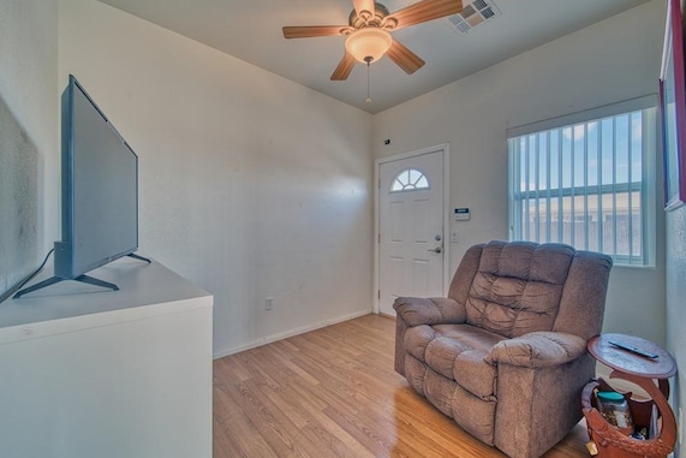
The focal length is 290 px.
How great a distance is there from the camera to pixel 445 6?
4.96 feet

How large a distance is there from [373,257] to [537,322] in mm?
2304

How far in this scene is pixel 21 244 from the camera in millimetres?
1156

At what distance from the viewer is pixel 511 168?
271cm

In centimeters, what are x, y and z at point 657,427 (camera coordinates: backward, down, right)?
(-139, 92, 146)

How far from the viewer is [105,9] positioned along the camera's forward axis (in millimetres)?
2023

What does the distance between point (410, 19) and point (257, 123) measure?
1724mm

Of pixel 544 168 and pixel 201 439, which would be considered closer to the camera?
pixel 201 439

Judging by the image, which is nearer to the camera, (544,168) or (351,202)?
(544,168)

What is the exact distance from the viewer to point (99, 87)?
79.0 inches

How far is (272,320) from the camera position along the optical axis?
2.93 meters

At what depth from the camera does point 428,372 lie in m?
1.82

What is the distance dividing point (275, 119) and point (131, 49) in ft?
4.08

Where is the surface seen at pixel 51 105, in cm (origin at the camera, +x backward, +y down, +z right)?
(-170, -75, -177)

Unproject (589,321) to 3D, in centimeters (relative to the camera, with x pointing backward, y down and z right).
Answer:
(-163, 51, 135)

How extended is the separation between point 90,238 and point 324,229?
254 centimetres

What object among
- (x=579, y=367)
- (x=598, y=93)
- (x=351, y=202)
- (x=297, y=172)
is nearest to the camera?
(x=579, y=367)

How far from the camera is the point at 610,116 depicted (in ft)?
7.12

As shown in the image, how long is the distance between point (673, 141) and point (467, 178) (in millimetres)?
1778

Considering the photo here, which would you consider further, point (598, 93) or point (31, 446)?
point (598, 93)

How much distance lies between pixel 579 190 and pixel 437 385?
189 cm

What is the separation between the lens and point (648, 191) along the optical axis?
203 cm

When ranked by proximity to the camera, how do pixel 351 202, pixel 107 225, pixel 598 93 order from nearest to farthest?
pixel 107 225
pixel 598 93
pixel 351 202
